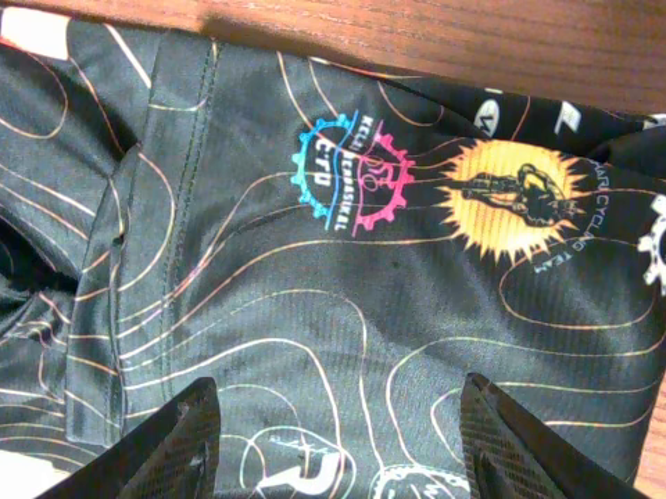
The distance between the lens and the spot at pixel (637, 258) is 4.7 inches.
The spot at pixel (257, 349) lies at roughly 6.1 inches from the camera.
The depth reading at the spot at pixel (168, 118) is 5.7 inches.
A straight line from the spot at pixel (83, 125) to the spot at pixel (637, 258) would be 7.1 inches long.
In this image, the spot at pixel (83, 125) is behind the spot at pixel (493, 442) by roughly 3.2 inches.
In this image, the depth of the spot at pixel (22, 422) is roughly 8.0 inches.
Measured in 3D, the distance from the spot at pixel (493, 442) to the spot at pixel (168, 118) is 5.1 inches.
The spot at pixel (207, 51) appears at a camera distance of 5.6 inches.
